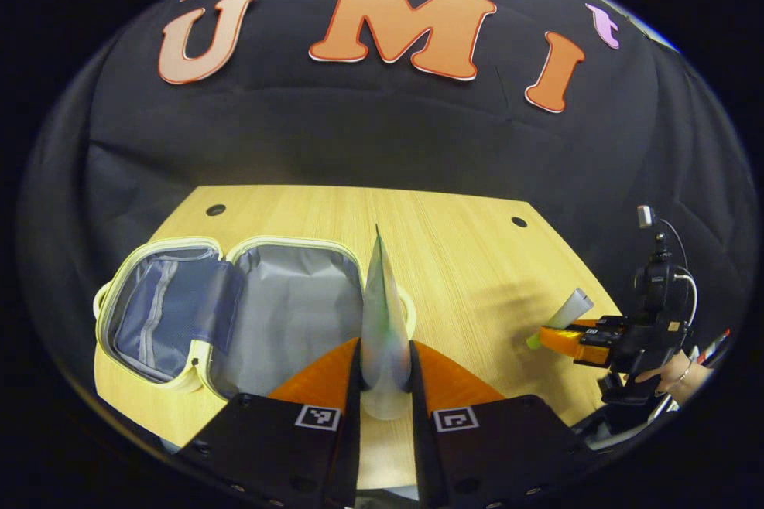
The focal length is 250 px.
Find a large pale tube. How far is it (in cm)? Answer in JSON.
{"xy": [382, 317], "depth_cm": 11.1}
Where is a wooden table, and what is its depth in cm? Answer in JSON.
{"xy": [450, 263], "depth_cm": 49.9}
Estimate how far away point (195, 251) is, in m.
0.361
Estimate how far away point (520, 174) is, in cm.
68.8
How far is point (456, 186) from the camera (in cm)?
71.3
